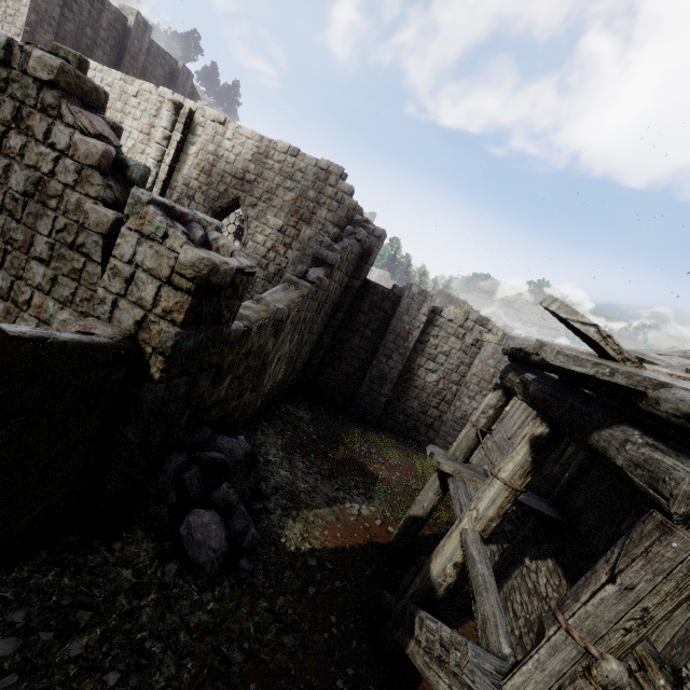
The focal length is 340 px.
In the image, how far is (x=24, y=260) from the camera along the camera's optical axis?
5.36 m

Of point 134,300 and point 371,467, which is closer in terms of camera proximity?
point 134,300

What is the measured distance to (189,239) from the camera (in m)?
4.93

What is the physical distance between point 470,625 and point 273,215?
47.4 ft

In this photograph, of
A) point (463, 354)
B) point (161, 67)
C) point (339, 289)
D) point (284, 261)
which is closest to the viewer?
point (339, 289)

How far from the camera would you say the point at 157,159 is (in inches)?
582

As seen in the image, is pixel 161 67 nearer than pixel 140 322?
No

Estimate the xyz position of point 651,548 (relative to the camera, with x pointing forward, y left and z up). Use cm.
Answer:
(235, -209, -139)

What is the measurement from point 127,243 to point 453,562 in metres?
6.24

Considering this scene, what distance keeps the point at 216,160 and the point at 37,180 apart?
437 inches

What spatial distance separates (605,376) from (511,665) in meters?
2.54

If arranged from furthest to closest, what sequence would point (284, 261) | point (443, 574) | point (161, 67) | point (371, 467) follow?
point (161, 67)
point (284, 261)
point (371, 467)
point (443, 574)

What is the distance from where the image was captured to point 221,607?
16.1 ft

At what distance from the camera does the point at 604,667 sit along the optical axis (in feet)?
7.52

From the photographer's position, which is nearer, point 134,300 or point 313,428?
point 134,300

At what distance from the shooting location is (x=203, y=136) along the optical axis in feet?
48.6

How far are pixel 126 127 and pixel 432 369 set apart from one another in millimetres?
17554

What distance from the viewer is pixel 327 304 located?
41.4 feet

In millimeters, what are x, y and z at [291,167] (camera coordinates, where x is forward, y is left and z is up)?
(14125, 2185, 7261)

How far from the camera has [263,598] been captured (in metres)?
5.32

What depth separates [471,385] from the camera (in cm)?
1536

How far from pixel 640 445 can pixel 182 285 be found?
508cm

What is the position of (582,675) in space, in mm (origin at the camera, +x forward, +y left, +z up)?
(2385, -1643, -2284)
